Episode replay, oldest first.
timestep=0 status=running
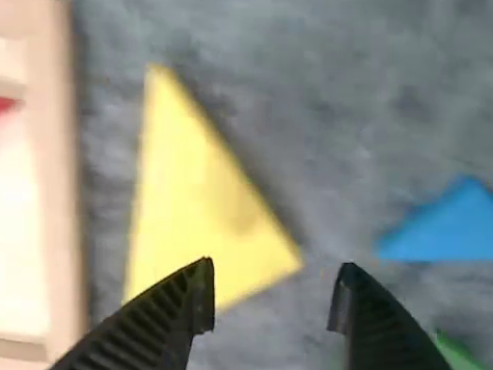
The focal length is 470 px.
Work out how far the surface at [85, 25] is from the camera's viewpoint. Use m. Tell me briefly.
Looks like 0.125 meters.
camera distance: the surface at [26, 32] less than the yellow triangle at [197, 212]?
Yep.
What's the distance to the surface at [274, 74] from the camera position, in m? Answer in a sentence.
Its depth is about 0.129 meters.
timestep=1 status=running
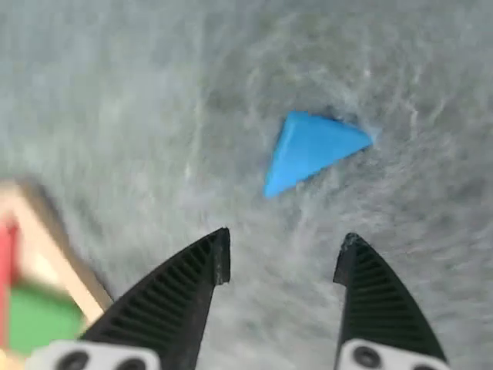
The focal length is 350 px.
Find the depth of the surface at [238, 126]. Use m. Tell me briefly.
0.140 meters from the camera.
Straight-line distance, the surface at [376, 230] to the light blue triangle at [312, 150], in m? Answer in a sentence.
I get 0.049 meters.
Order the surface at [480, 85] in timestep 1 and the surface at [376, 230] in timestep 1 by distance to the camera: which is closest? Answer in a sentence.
The nearer one is the surface at [480, 85] in timestep 1.
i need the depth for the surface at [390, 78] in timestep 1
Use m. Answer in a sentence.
It's roughly 0.128 meters from the lens.
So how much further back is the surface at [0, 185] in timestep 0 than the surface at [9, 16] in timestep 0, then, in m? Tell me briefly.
Estimated 0.026 meters.
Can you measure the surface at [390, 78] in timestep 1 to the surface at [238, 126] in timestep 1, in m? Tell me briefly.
Best guess: 0.059 meters.
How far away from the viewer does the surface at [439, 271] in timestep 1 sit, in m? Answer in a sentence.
That's 0.152 meters.
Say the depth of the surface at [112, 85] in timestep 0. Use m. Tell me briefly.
0.132 meters, roughly.
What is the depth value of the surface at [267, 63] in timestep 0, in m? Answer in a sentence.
It's roughly 0.128 meters from the lens.
